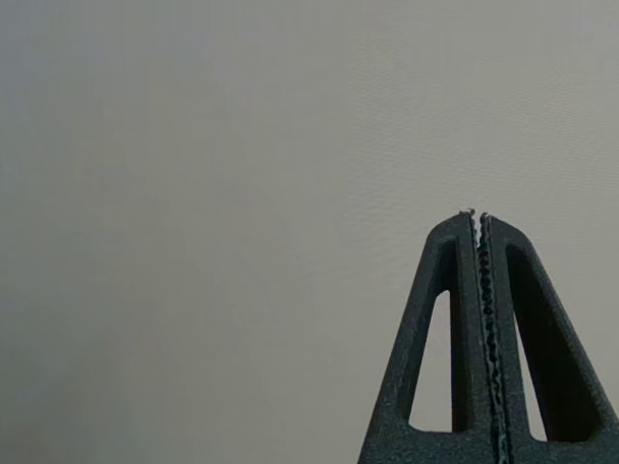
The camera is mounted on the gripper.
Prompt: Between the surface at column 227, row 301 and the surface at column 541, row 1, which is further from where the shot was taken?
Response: The surface at column 227, row 301, I'd say.

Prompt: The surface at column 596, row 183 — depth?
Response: About 45.7 centimeters from the camera.

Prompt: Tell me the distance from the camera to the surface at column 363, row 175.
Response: The camera is 49.6 centimeters from the surface at column 363, row 175.

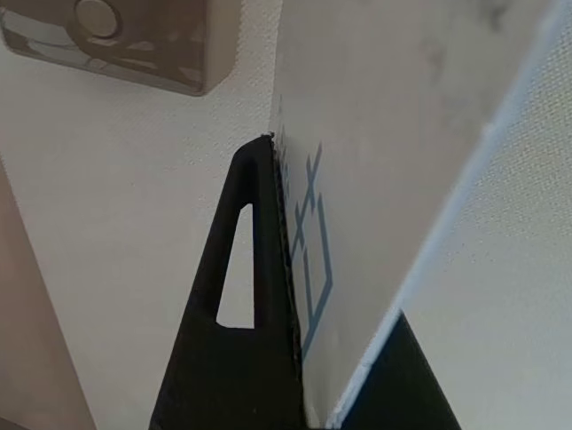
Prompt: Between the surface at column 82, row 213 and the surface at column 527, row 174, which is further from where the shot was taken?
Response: The surface at column 82, row 213, I'd say.

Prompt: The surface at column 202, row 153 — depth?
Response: About 20.4 centimeters from the camera.

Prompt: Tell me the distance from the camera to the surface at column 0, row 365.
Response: The camera is 63.2 centimeters from the surface at column 0, row 365.

